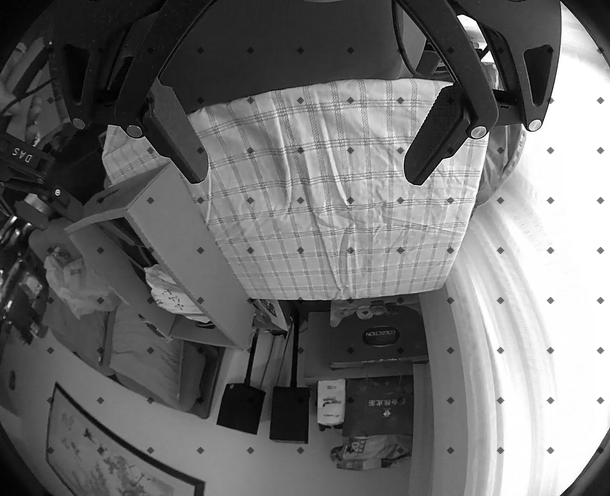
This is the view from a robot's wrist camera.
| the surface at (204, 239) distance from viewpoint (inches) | 14 |
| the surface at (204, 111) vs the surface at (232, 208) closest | surface at (204, 111) |
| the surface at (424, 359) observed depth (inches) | 24 |
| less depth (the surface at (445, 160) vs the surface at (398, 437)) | surface at (445, 160) |
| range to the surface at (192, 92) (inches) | 8 |
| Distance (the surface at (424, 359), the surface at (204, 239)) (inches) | 27 |
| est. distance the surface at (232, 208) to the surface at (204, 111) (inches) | 6 |
